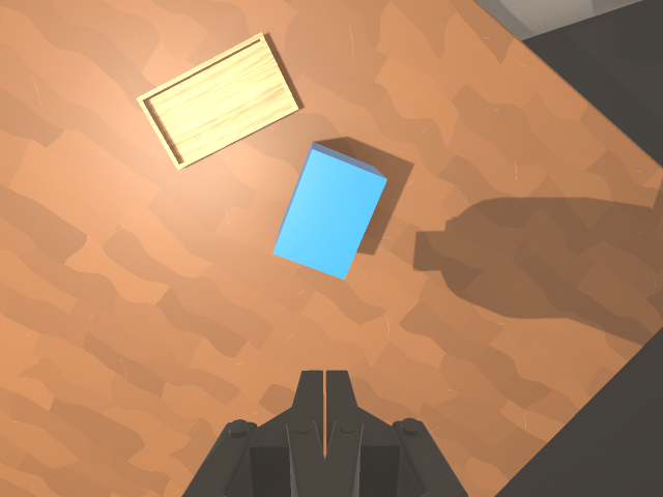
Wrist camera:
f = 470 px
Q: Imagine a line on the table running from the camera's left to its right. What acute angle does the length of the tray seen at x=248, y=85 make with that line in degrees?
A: 26 degrees.
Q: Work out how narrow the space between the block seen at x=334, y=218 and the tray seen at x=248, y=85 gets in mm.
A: 25 mm.
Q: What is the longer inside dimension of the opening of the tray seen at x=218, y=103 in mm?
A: 90 mm.
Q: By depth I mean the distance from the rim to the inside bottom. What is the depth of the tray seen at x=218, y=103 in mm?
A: 10 mm.
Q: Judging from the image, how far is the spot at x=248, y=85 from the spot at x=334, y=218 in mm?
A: 119 mm.
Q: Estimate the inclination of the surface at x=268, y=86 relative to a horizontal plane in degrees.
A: 0 degrees.
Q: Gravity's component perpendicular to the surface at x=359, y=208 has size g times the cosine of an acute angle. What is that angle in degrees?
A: 0 degrees.
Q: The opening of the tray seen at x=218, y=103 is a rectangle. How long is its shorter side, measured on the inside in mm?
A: 48 mm.
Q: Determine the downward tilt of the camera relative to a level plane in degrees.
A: 73 degrees.
